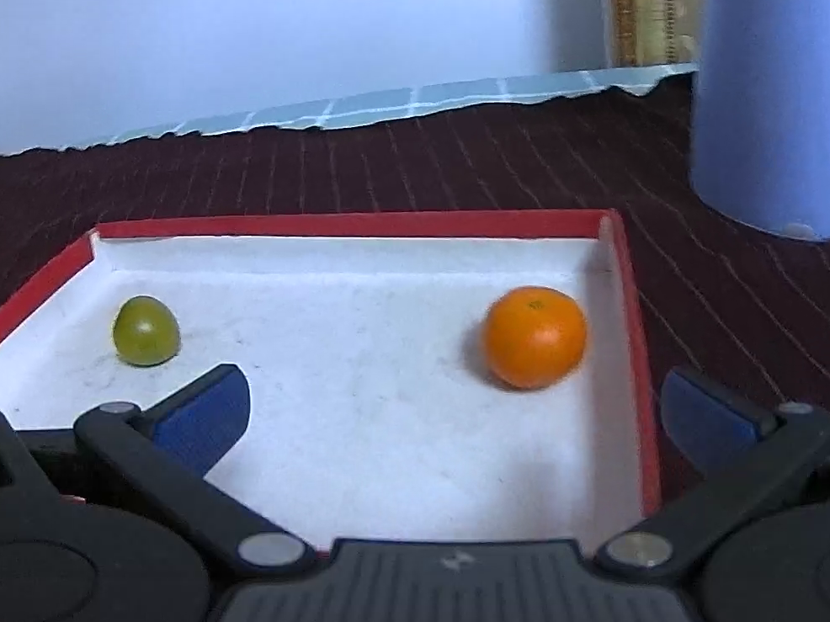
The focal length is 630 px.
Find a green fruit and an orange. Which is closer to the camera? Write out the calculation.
Green fruit: at (142, 330), depth ≈ 27.1 cm
Orange: at (535, 326), depth ≈ 23.6 cm
Compare the depths: 23.6 < 27.1
Closer to the camera: orange
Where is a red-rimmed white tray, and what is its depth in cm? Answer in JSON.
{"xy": [381, 428], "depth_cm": 23.6}
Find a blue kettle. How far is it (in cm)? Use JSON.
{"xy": [816, 94], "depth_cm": 29.0}
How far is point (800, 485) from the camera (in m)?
0.070
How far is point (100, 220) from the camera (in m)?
0.445
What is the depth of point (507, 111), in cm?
53.6
